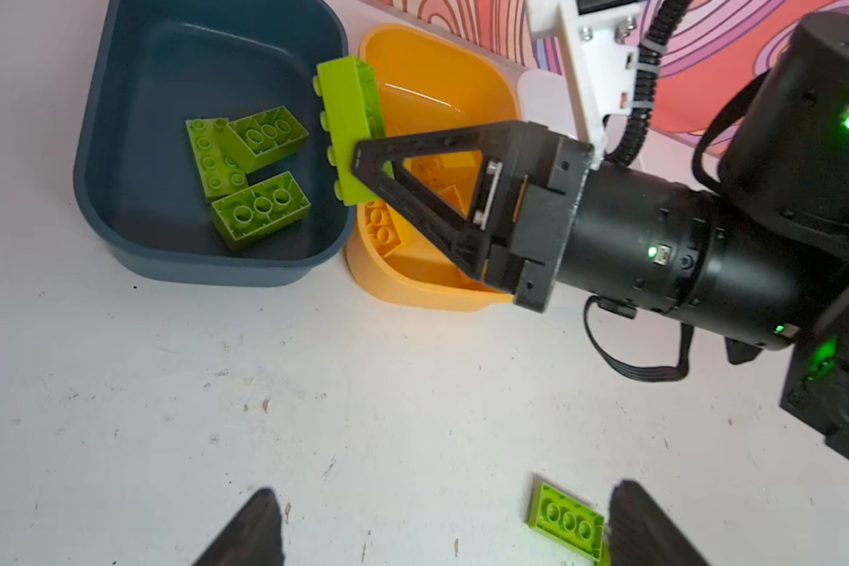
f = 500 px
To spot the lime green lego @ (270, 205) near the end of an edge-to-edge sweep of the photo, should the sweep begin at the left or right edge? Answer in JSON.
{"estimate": "right"}

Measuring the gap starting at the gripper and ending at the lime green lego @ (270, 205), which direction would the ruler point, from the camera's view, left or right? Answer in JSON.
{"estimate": "left"}

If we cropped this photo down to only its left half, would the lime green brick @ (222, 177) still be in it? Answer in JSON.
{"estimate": "yes"}

